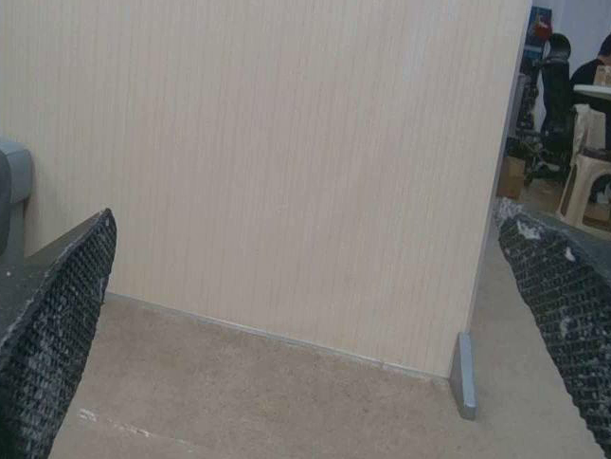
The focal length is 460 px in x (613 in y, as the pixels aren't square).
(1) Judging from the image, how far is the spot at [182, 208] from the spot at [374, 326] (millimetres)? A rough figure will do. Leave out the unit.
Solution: 497
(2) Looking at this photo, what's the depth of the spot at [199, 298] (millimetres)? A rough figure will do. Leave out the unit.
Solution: 1138
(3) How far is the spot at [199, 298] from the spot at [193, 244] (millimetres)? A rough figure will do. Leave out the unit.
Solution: 110
